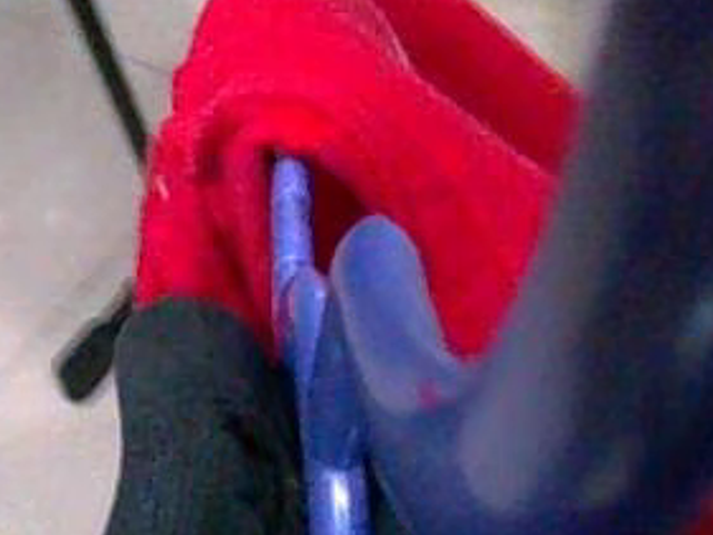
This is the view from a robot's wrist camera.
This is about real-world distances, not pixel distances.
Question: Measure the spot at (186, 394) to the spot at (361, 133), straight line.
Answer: roughly 33 mm

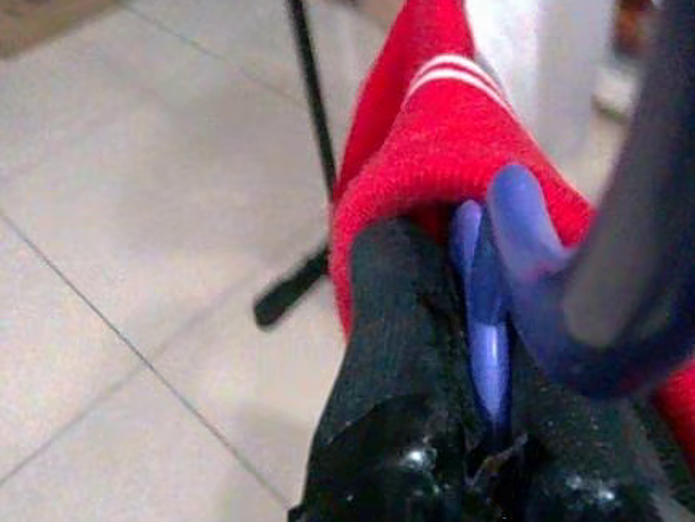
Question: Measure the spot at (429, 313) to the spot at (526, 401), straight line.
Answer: roughly 13 mm

